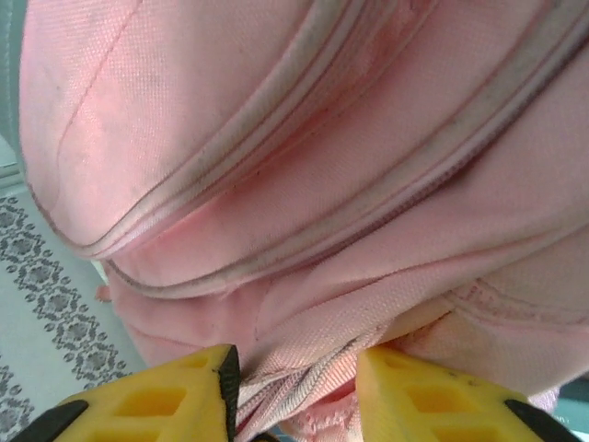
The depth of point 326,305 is 8.6 centimetres.
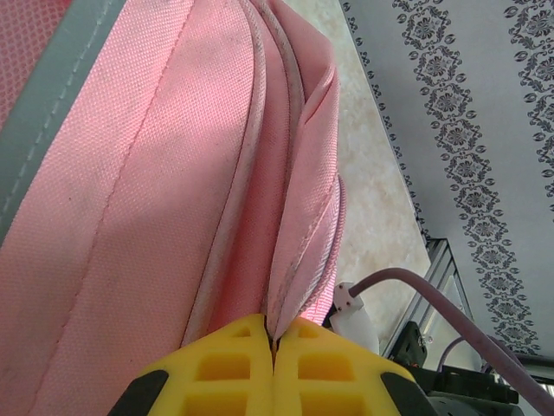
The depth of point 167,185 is 11.9 centimetres.
